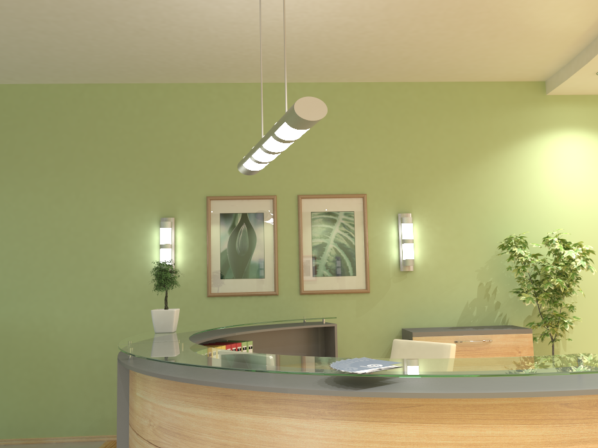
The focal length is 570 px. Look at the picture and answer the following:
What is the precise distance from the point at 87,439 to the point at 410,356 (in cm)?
342

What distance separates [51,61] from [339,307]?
353 cm

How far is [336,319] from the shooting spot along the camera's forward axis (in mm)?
5631

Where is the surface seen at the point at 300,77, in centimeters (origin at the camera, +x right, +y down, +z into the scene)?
(2, -147, 574)

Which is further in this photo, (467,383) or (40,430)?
(40,430)

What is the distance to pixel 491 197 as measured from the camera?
5.81 metres

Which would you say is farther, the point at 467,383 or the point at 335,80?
the point at 335,80

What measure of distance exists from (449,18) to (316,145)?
1849mm

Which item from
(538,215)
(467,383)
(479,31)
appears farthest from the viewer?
(538,215)

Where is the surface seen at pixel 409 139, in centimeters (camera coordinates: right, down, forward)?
(114, -87, 584)

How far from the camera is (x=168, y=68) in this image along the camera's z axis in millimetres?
5436

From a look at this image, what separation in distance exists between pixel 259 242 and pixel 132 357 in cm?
280

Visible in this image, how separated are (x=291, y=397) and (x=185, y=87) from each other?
4.37 metres

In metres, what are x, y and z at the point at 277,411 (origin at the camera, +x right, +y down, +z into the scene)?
(-0.08, 0.70, 2.13)

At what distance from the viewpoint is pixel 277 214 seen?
572cm

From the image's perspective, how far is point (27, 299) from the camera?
18.2 feet

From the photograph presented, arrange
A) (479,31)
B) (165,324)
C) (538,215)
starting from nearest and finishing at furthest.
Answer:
(165,324) < (479,31) < (538,215)

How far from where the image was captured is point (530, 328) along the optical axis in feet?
18.3

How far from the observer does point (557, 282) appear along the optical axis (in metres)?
5.16

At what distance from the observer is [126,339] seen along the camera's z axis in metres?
3.46

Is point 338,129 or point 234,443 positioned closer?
point 234,443

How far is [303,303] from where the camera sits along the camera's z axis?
5633 mm

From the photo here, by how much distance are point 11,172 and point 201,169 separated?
6.07ft
